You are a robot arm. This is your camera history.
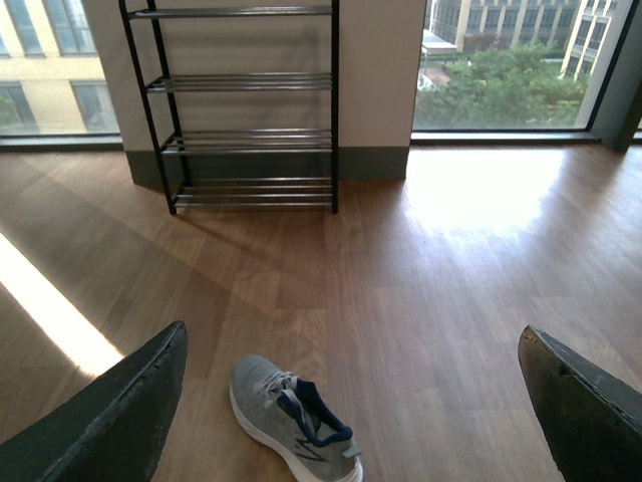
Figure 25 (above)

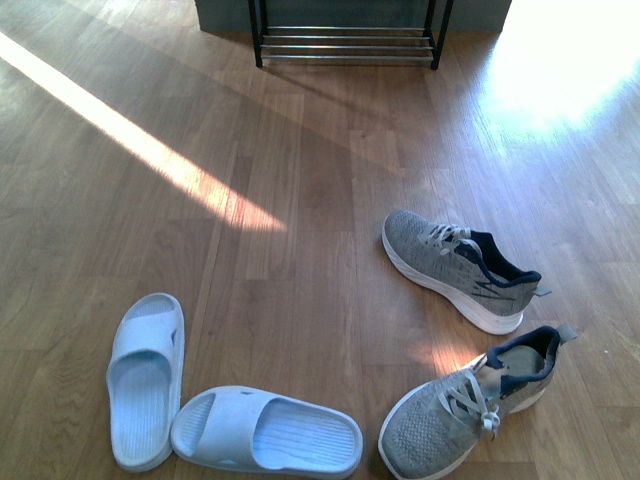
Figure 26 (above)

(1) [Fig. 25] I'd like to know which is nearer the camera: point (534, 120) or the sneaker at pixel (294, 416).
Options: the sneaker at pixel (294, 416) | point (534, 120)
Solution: the sneaker at pixel (294, 416)
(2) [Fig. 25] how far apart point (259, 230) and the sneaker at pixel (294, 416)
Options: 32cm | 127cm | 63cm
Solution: 63cm
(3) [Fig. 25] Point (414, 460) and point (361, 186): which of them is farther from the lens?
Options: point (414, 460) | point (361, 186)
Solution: point (361, 186)
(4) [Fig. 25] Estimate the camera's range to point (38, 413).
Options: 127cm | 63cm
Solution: 63cm
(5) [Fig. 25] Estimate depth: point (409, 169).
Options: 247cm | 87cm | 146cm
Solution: 146cm
